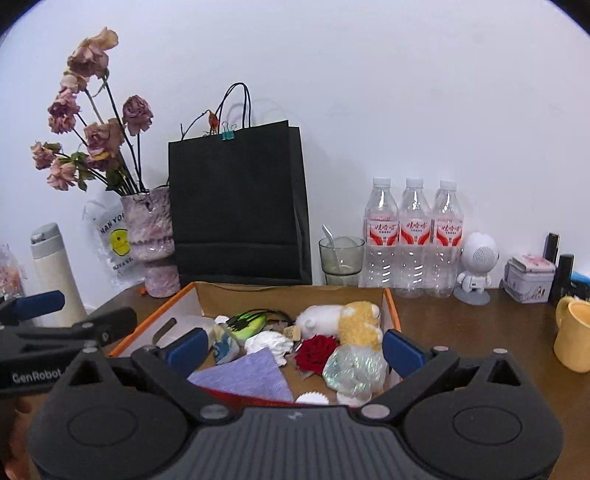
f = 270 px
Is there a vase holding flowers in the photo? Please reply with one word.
Yes
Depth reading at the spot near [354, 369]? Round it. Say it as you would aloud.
twenty-seven centimetres
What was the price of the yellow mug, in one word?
Unknown
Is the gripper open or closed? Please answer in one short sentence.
The gripper is open.
